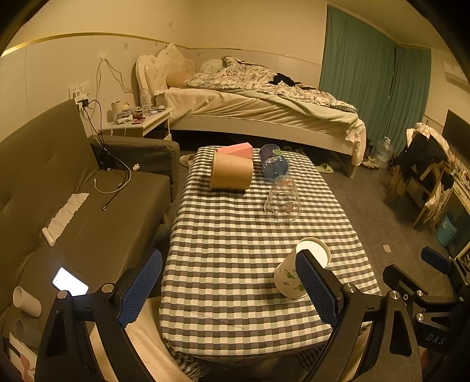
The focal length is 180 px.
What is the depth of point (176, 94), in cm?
129.0
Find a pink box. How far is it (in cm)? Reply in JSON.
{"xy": [243, 150], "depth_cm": 48.1}
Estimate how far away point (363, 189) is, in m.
1.449
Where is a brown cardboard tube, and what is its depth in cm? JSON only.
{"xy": [232, 171], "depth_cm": 38.1}
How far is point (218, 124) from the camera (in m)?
1.406
